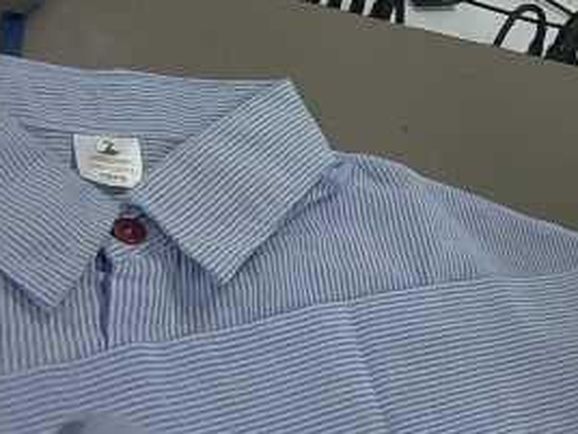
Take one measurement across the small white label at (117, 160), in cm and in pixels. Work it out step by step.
Actual size ≈ 2.5 cm
Opposite edges: (76, 160), (141, 160)
Size in pixels = 141 − 76 = 65 px
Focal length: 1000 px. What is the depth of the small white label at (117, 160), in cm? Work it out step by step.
Depth = focal length × actual size / size in pixels = 1000 × 2.5 / 65 = 38.5 cm
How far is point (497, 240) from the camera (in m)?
0.474
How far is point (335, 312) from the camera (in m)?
0.390
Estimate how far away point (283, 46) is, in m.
0.491
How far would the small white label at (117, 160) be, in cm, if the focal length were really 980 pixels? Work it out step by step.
Depth = focal length × actual size / size in pixels = 980 × 2.5 / 65 = 37.7 cm
